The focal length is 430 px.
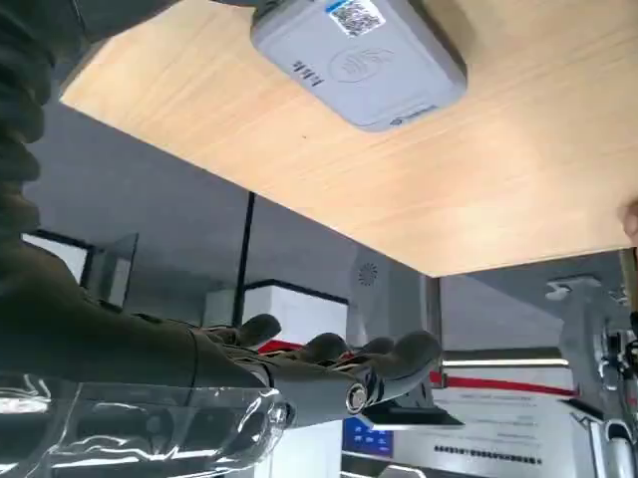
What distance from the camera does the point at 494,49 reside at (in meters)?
0.27

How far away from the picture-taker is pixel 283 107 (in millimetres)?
338

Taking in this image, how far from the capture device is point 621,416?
6.187 ft

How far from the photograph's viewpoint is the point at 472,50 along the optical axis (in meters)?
0.27

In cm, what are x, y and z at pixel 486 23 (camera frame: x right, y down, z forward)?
(10.0, -12.8, 25.2)

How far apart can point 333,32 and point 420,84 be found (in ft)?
0.21

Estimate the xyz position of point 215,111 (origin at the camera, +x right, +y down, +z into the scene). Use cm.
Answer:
(-8.2, -10.3, 34.8)

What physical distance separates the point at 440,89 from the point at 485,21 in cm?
4.5

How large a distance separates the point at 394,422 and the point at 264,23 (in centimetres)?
131.1

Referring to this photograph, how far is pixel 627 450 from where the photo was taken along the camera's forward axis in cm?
182.8

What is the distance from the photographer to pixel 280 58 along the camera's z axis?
250 mm

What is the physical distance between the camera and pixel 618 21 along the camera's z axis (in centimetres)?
24.3

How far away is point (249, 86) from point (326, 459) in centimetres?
433.4

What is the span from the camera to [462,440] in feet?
29.02

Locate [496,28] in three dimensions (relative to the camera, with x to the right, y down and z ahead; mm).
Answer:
(107, -127, 255)

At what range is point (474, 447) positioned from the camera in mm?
8687

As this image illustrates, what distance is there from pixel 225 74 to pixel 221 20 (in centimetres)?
4.7

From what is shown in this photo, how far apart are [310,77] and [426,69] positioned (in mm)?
69
